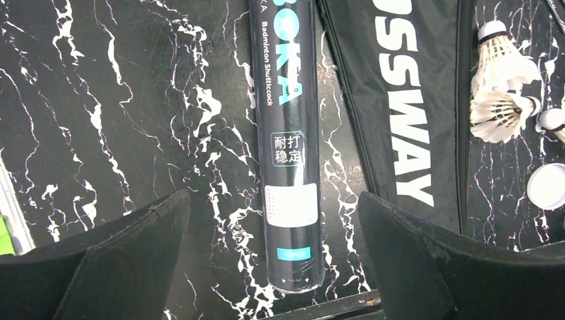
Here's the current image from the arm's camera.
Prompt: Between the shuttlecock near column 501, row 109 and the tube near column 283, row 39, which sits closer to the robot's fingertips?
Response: tube

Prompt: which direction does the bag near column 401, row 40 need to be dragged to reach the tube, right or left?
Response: left

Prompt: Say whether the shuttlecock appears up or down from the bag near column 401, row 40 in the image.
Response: down

